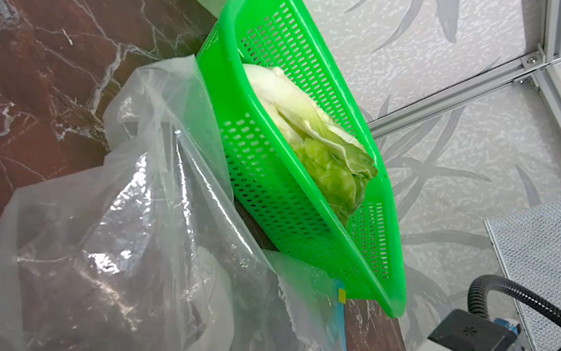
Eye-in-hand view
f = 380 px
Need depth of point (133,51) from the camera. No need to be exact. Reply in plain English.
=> 33 cm or so.
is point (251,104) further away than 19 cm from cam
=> Yes.
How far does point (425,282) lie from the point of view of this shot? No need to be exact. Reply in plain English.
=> It's 83 cm away.
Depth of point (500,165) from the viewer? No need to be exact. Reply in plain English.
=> The depth is 83 cm.
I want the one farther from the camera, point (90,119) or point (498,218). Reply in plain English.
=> point (498,218)
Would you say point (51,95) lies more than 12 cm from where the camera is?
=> Yes.
